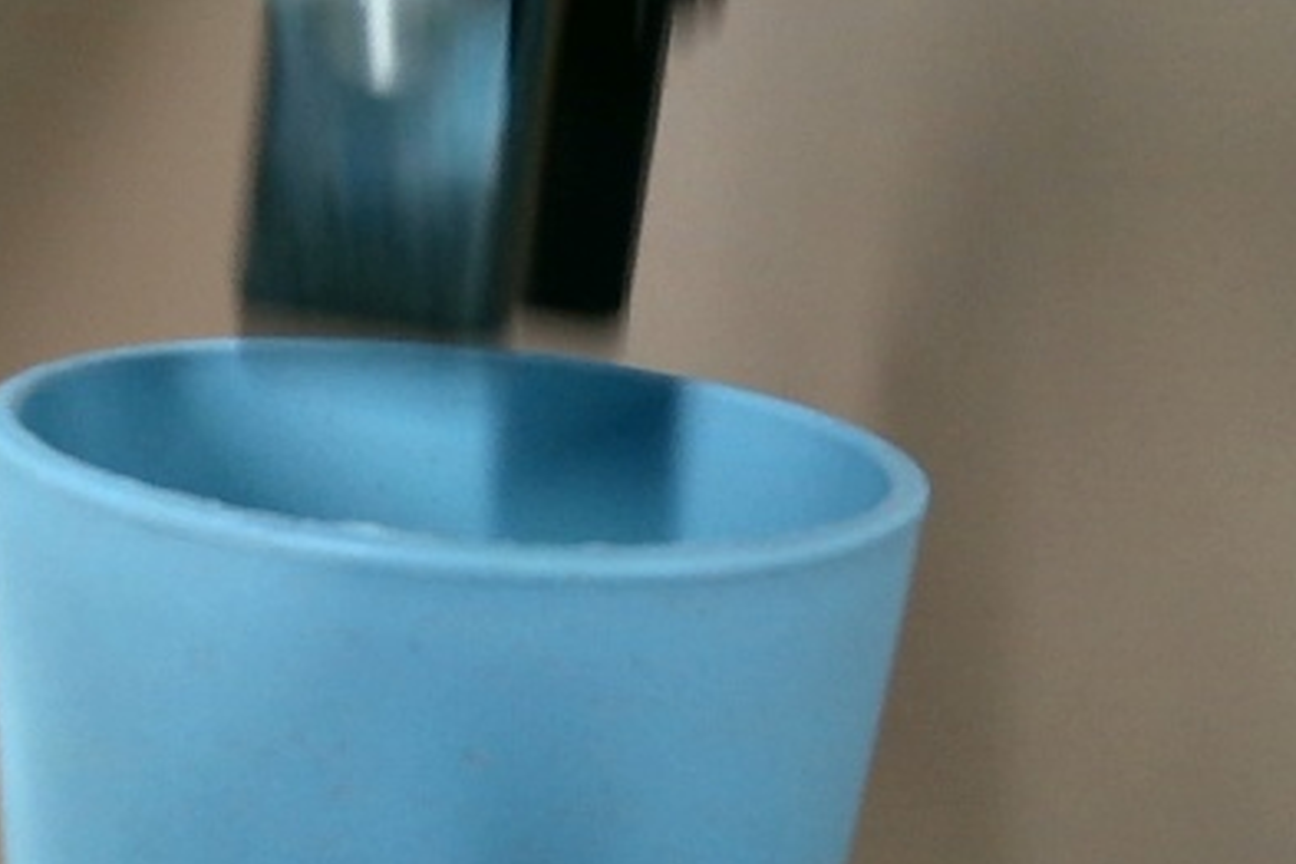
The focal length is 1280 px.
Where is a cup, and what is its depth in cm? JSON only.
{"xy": [440, 680], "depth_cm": 8.4}
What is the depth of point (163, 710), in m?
0.089
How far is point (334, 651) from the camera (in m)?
0.083
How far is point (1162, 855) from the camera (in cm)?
44.6
